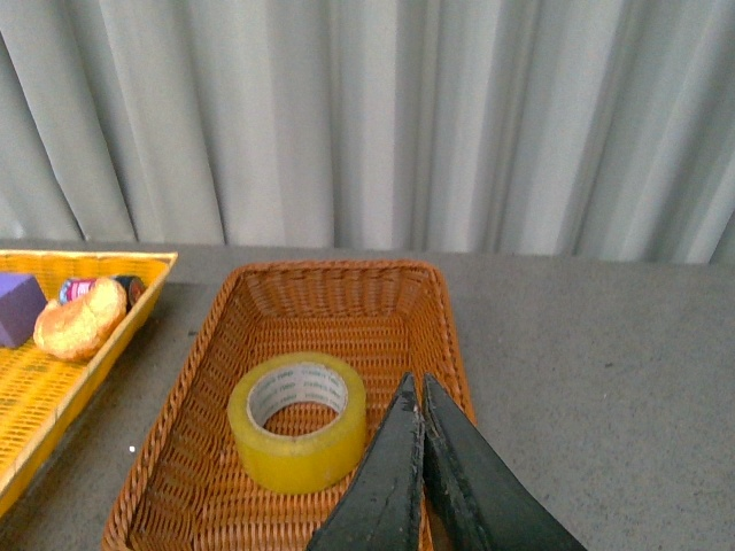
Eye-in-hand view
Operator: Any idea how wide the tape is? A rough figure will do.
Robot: 4 inches
